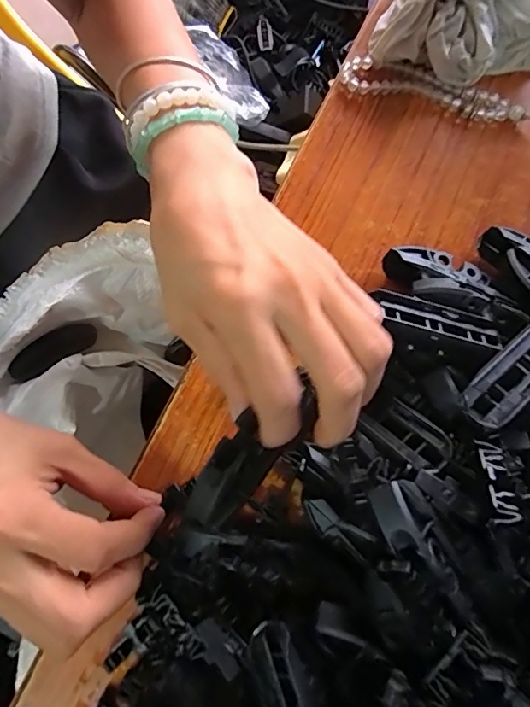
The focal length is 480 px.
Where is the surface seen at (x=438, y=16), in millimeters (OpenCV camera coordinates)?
(104, -203, 272)

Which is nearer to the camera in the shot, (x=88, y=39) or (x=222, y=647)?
(x=222, y=647)

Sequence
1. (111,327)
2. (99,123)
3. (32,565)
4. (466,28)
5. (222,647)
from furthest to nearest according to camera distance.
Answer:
(111,327), (99,123), (466,28), (222,647), (32,565)

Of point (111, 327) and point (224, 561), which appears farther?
point (111, 327)

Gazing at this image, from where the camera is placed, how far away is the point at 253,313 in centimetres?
17.4

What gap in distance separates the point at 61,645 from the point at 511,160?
0.348 m

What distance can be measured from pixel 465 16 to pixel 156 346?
34.2cm

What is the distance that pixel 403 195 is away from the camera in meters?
0.290

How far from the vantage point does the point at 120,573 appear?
0.220 m

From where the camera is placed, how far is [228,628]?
0.230 meters

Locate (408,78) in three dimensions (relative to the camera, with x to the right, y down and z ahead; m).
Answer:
(0.092, -0.178, 0.295)

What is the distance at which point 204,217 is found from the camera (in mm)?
191

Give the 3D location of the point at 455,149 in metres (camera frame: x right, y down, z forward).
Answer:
(0.120, -0.131, 0.300)

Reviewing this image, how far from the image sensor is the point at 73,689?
0.808 feet

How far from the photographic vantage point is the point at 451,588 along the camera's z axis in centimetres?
20.3

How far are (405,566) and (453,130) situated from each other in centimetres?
25.3

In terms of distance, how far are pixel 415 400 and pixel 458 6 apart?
0.235 metres

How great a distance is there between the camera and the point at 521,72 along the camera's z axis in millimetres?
309

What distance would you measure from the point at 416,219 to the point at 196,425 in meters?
0.177

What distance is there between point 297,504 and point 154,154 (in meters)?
0.190

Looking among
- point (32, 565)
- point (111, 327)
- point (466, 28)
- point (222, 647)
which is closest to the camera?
point (32, 565)

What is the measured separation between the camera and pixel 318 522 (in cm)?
25.2
